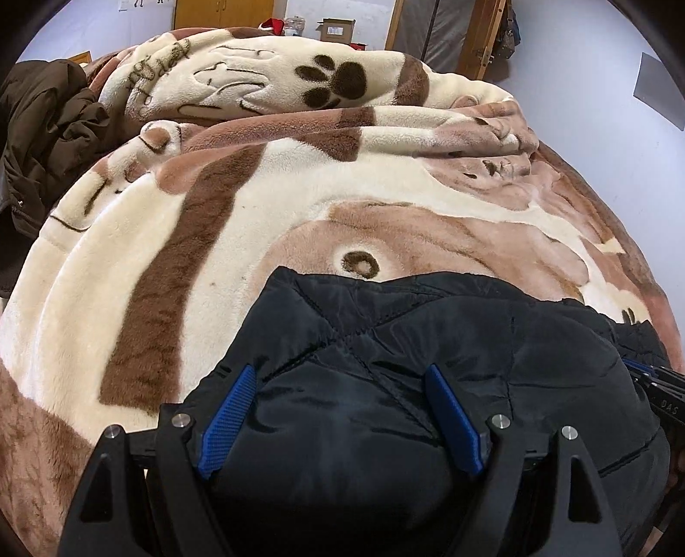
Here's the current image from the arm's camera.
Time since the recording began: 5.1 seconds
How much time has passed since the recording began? 5.1 seconds have passed since the recording began.
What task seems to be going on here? The grippers seem to be handling a padded black garment on a bed, perhaps to fold or arrange it.
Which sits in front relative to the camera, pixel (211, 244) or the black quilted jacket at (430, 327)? The black quilted jacket at (430, 327).
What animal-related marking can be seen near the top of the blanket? There is a dark brown paw print on the cream part of the blanket.
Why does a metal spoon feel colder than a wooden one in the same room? Metal conducts heat away from your hand faster than wood does.
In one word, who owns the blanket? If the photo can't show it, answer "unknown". Unknown
